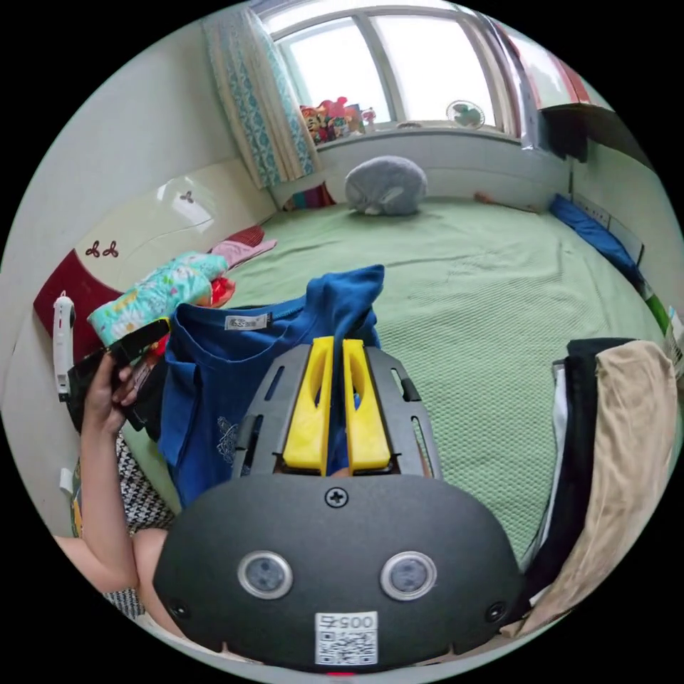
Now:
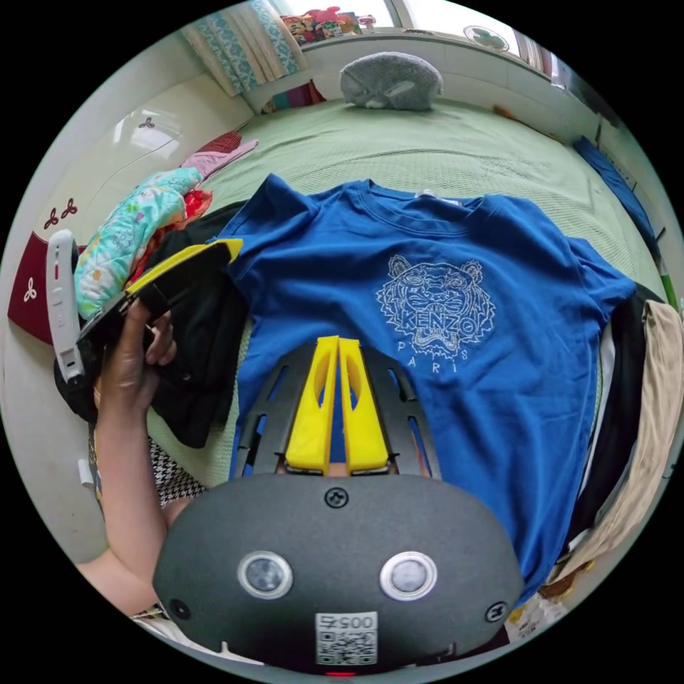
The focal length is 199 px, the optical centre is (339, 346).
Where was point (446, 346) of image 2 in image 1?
hidden
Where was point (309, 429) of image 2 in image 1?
moved
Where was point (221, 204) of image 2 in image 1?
[240, 299]
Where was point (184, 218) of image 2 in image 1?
[209, 303]
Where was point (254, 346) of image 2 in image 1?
hidden
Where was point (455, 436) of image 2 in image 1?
hidden
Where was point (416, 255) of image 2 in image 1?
hidden
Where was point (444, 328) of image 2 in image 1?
hidden
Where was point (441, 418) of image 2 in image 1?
hidden
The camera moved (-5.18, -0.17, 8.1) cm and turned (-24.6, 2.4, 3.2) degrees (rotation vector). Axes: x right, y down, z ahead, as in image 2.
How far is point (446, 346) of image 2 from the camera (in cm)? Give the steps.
Match in image 1: hidden, so can't triangulate
Depth ≈ 17.9 cm
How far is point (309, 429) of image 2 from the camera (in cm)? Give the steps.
Match in image 1: it moved, so can't triangulate
Depth ≈ 6.9 cm
